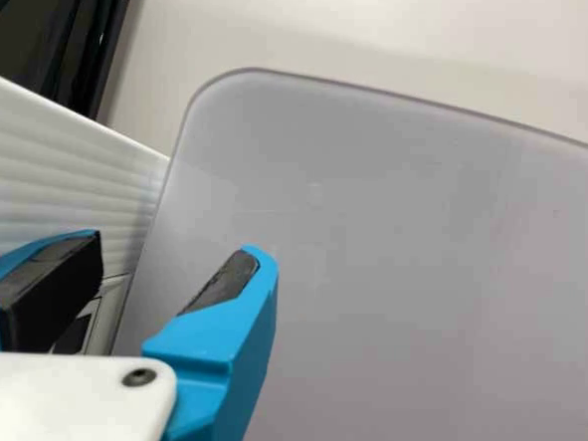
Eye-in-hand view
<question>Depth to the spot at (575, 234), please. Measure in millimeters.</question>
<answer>254 mm</answer>
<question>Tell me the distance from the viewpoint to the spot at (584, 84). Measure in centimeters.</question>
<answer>80.3 cm</answer>
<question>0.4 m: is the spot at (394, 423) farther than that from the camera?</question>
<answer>no</answer>
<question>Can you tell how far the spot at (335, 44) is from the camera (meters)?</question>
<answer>0.883 m</answer>
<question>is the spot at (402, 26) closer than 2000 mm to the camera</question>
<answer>yes</answer>
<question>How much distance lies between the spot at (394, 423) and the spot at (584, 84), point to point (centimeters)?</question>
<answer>80.1 cm</answer>
